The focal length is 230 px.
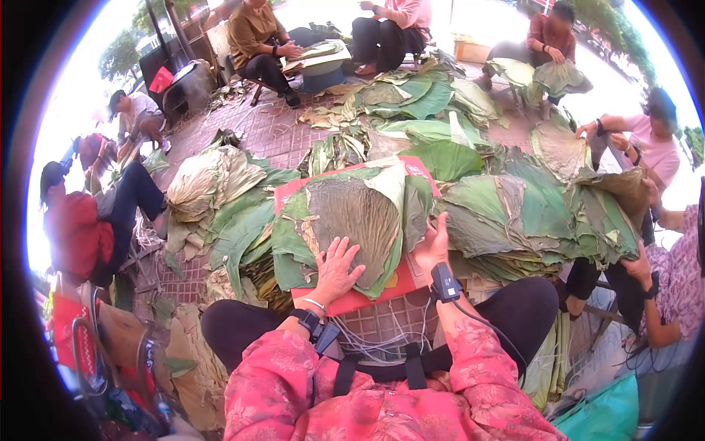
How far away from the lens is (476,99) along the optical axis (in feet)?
3.51

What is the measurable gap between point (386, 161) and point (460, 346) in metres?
0.54

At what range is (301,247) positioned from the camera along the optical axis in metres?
0.53

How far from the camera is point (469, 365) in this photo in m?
0.28

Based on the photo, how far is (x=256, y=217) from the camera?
2.738 feet

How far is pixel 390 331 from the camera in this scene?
0.67m

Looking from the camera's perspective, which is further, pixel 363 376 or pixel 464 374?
pixel 363 376

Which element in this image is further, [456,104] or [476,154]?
[456,104]

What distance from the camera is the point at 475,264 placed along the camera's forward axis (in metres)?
0.52

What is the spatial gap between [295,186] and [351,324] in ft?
1.52

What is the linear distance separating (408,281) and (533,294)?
285 millimetres

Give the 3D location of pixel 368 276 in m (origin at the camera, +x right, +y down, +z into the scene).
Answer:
(-0.011, 0.109, 0.500)

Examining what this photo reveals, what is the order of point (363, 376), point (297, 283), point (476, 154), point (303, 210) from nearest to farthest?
point (363, 376) → point (297, 283) → point (303, 210) → point (476, 154)

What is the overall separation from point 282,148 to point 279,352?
1.03 m

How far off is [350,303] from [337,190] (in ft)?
0.95

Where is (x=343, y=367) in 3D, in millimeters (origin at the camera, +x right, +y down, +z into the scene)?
(-55, 259, 357)

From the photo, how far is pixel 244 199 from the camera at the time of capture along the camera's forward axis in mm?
876

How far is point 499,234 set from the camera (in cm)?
48.4

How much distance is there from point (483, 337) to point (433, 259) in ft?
0.63

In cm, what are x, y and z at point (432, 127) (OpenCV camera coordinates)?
(26.2, -43.7, 89.9)

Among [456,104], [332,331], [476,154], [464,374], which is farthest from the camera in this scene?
[456,104]

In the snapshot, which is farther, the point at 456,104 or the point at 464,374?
the point at 456,104

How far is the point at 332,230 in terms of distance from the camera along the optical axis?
1.800 feet
